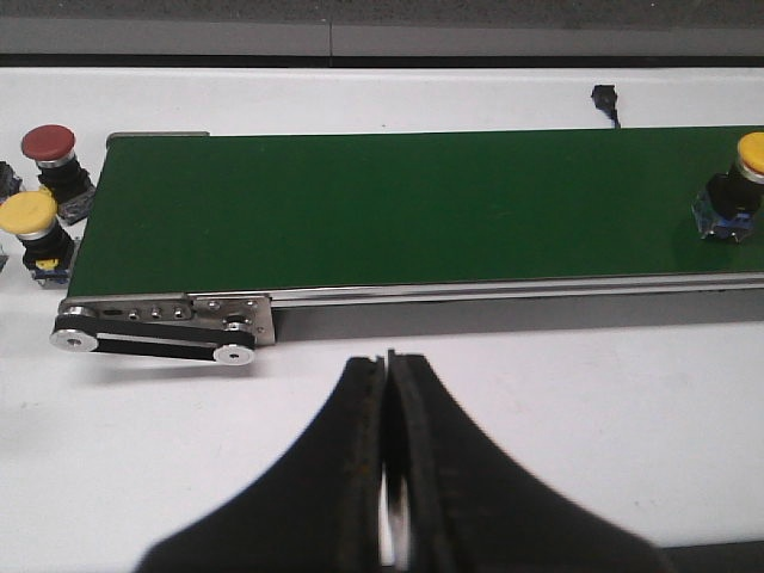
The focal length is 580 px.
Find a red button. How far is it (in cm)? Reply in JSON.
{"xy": [49, 142], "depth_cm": 44.6}
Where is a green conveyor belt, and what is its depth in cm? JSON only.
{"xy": [266, 214], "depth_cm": 42.4}
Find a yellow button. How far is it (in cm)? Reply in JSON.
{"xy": [28, 211], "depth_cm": 40.7}
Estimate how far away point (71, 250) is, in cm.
44.6
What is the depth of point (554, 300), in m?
0.48
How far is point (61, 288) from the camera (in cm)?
45.7
